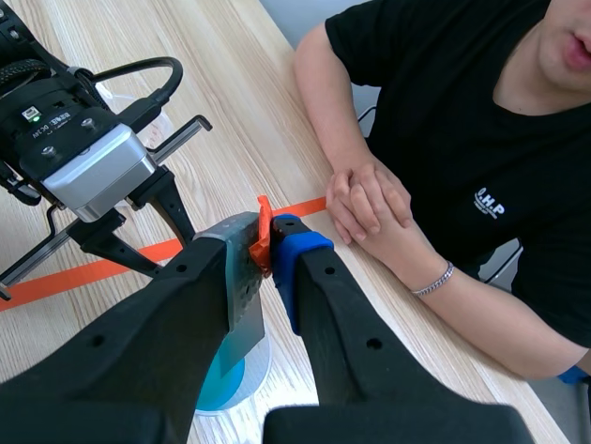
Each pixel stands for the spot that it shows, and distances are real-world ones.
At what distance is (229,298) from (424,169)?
0.549 m

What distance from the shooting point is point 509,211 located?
52.4 centimetres

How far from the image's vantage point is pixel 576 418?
150.2 centimetres

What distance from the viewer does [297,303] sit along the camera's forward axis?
0.353 ft

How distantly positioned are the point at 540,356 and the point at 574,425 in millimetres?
1467

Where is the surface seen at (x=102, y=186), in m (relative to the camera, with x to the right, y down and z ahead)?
(-0.087, -0.016, 0.167)

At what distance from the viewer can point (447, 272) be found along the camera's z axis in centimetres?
46.6

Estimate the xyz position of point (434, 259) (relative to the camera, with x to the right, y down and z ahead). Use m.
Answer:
(0.180, 0.048, 0.470)

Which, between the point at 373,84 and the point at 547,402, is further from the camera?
the point at 547,402

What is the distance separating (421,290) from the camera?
478mm

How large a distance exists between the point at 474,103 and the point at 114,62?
504 mm

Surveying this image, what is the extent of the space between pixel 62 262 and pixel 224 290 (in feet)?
1.038

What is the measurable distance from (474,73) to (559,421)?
1.627 m

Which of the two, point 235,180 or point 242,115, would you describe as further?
point 242,115

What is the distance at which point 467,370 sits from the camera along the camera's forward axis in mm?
474

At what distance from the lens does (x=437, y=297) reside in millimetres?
474

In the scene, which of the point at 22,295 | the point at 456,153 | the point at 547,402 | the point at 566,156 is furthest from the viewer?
the point at 547,402

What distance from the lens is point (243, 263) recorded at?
4.61 inches

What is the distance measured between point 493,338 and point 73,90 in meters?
0.524

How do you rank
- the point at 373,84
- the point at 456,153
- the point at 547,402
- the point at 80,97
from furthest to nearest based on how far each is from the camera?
1. the point at 547,402
2. the point at 373,84
3. the point at 456,153
4. the point at 80,97

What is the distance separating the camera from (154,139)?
17.51 inches

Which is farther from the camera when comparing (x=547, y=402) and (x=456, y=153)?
(x=547, y=402)

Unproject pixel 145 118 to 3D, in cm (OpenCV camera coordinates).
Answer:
(-7.5, -5.2, 18.3)
